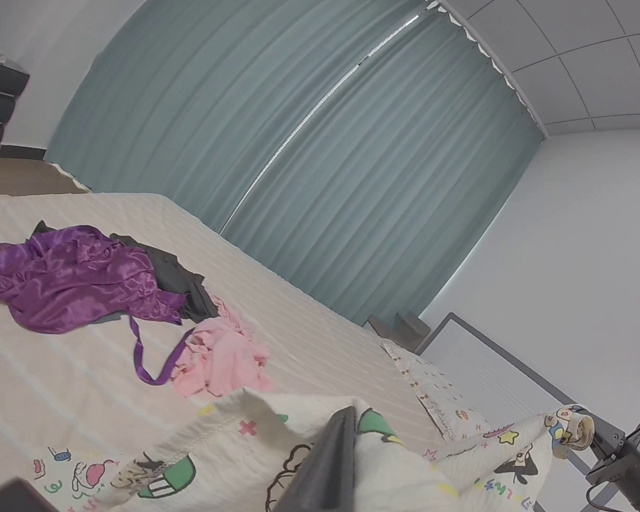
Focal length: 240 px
* **the spot at (324,98) camera depth (inches):** 59.1
* **depth at the spot at (467,94) (inches):** 61.9
* **depth at the spot at (196,384) (inches):** 14.6
* **the spot at (463,257) distance from viewpoint (inches):** 73.0
* **farther target (the spot at (326,348), the spot at (170,365)):** spot at (326,348)
* **measured depth of the spot at (166,356) (inches):** 15.7
